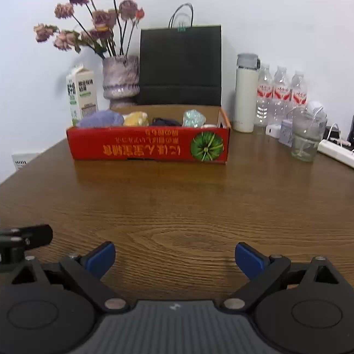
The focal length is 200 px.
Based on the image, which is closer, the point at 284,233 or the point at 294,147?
the point at 284,233

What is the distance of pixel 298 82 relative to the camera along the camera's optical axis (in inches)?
21.76

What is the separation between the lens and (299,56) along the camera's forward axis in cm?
52.2

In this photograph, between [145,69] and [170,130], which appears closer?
[170,130]

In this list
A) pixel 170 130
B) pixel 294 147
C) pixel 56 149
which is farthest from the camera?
pixel 56 149

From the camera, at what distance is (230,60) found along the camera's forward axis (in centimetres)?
59.7

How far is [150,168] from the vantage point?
0.362 meters

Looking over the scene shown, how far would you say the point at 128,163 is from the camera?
1.242 ft

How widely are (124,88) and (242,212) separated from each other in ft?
1.797

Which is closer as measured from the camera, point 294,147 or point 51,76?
point 294,147

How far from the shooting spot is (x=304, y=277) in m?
0.063

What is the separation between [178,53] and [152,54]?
84 millimetres

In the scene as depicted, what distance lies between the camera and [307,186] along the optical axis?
0.306 metres

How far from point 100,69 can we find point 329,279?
876 millimetres

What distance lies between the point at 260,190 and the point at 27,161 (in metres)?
1.253

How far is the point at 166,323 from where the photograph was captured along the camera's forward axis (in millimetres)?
44

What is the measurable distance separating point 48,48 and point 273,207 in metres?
1.060

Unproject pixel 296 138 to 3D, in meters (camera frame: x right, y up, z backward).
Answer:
(0.273, 0.096, -0.404)

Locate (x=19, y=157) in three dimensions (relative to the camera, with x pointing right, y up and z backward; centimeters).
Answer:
(-99.6, 14.8, -99.4)

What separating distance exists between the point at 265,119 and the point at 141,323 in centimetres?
71.1

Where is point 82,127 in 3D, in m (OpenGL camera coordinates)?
(-0.192, 0.103, -0.375)

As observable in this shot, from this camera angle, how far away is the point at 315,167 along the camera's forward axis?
379mm

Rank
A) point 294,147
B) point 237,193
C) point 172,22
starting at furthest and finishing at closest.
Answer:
point 172,22
point 294,147
point 237,193
